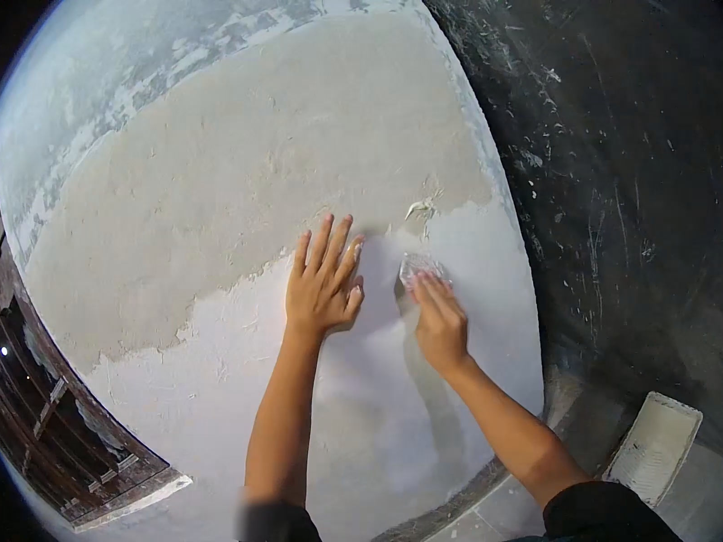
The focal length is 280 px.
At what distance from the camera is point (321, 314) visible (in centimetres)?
35.5

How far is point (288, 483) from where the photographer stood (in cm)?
21.9

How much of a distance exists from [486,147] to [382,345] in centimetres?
41.4

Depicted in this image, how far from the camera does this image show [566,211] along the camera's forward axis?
534mm

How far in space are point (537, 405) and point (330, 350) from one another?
2.720 feet

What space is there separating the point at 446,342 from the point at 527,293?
1.241ft

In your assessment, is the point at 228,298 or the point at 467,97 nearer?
the point at 228,298

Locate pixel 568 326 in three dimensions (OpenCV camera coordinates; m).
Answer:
(0.814, 0.219, 0.858)

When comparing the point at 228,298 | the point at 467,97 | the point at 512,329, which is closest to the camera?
the point at 228,298

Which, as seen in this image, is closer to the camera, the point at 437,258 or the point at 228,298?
the point at 228,298

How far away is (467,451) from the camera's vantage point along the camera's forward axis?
662 millimetres

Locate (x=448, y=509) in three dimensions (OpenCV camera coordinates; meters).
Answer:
(0.319, 0.964, 0.764)

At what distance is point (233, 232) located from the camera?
0.341 meters

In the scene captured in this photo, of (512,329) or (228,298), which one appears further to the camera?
(512,329)

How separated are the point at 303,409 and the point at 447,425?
1.514ft

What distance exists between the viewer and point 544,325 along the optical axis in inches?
41.40

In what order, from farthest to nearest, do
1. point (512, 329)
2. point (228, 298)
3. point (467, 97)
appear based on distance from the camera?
point (512, 329) > point (467, 97) > point (228, 298)

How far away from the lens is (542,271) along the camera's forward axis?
78.2cm

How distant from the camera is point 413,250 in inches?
17.25

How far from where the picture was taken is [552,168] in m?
0.479

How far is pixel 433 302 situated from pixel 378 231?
0.133 m

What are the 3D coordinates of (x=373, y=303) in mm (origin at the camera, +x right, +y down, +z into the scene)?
(18, 51, 437)

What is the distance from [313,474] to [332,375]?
0.277m
